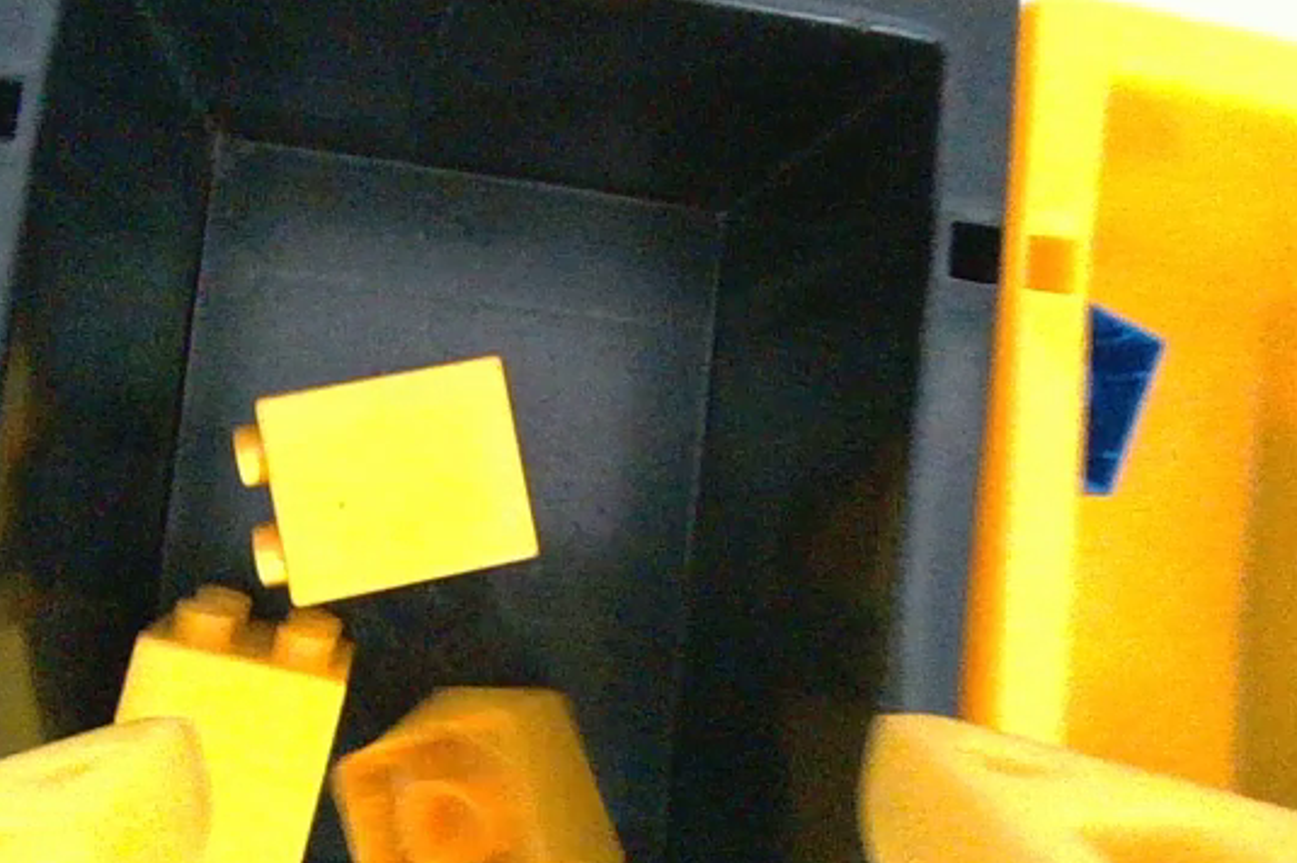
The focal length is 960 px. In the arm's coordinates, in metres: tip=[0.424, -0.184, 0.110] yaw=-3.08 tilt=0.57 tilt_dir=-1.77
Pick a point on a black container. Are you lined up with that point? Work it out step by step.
Black container: pixel (311, 119)
Where the gripper would land: (455, 640)
Offset right in the picture ~ -0.026 m
Offset up in the picture ~ 0.091 m
Picture right, in the arm's axes = (cos(yaw), sin(yaw)) = (cos(-3.08), sin(-3.08)) = (-0.998, -0.062)
Picture up, in the arm's axes = (-sin(yaw), cos(yaw)) = (0.062, -0.998)
Move = offset right * picture right + offset up * picture up = -0.026 * (-0.998, -0.062) + 0.091 * (0.062, -0.998) = (0.032, -0.089) m
New position = tip + move = (0.424, -0.184) + (0.032, -0.089) = (0.456, -0.273) m
Length of the move = sqrt(0.032**2 + (-0.089)**2) = 0.095 m
Lined up (within 0.02 m)? 0.095 >= 0.02, so no
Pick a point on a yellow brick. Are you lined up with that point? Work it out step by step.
Yellow brick: pixel (483, 842)
Where the gripper would land: (455, 640)
Offset right in the picture ~ 0.001 m
Offset up in the picture ~ -0.026 m
Picture right, in the arm's axes = (cos(yaw), sin(yaw)) = (cos(-3.08), sin(-3.08)) = (-0.998, -0.062)
Picture up, in the arm's axes = (-sin(yaw), cos(yaw)) = (0.062, -0.998)
Move = offset right * picture right + offset up * picture up = 0.001 * (-0.998, -0.062) + (-0.026) * (0.062, -0.998) = (-0.003, 0.026) m
New position = tip + move = (0.424, -0.184) + (-0.003, 0.026) = (0.421, -0.158) m
Length of the move = sqrt((-0.003)**2 + 0.026**2) = 0.026 m
Lined up (within 0.02 m)? 0.026 >= 0.02, so no
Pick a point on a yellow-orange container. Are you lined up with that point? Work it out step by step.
Yellow-orange container: pixel (1140, 621)
Where the gripper would land: (455, 640)
Offset right in the picture ~ 0.140 m
Offset up in the picture ~ -0.001 m
Picture right, in the arm's axes = (cos(yaw), sin(yaw)) = (cos(-3.08), sin(-3.08)) = (-0.998, -0.062)
Picture up, in the arm's axes = (-sin(yaw), cos(yaw)) = (0.062, -0.998)
Move = offset right * picture right + offset up * picture up = 0.140 * (-0.998, -0.062) + (-0.001) * (0.062, -0.998) = (-0.140, -0.008) m
New position = tip + move = (0.424, -0.184) + (-0.140, -0.008) = (0.284, -0.192) m
Length of the move = sqrt((-0.140)**2 + (-0.008)**2) = 0.140 m
Lined up (within 0.02 m)? 0.140 >= 0.02, so no
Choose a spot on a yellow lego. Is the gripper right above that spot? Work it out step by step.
Yellow lego: pixel (391, 476)
Where the gripper would land: (455, 640)
Offset right in the picture ~ -0.013 m
Offset up in the picture ~ 0.030 m
Picture right, in the arm's axes = (cos(yaw), sin(yaw)) = (cos(-3.08), sin(-3.08)) = (-0.998, -0.062)
Picture up, in the arm's axes = (-sin(yaw), cos(yaw)) = (0.062, -0.998)
Move = offset right * picture right + offset up * picture up = -0.013 * (-0.998, -0.062) + 0.030 * (0.062, -0.998) = (0.015, -0.029) m
New position = tip + move = (0.424, -0.184) + (0.015, -0.029) = (0.439, -0.213) m
Length of the move = sqrt(0.015**2 + (-0.029)**2) = 0.033 m
Lined up (within 0.02 m)? 0.033 >= 0.02, so no
